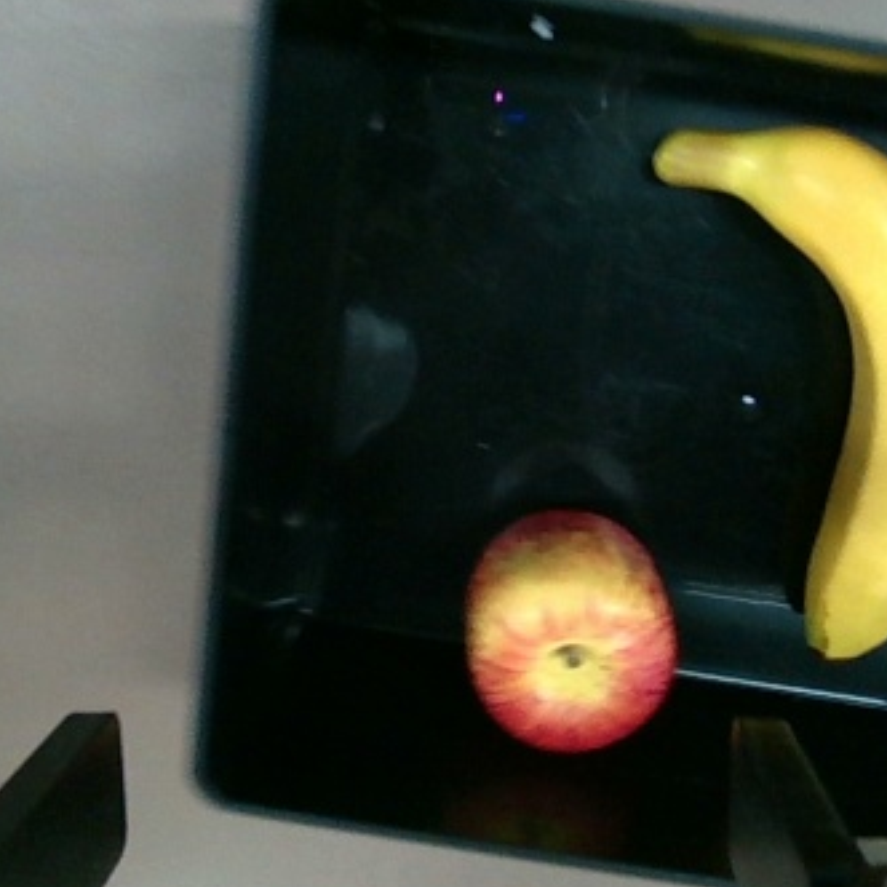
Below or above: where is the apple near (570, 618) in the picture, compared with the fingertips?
above
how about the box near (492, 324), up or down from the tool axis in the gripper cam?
up
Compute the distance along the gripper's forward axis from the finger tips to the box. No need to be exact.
203 mm
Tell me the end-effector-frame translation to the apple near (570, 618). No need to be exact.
right: 34 mm, then down: 24 mm, then forward: 155 mm
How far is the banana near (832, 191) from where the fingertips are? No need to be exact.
221 mm
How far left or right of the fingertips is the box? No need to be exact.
right: 10 mm
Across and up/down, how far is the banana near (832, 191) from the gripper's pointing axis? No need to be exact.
right: 113 mm, then up: 107 mm
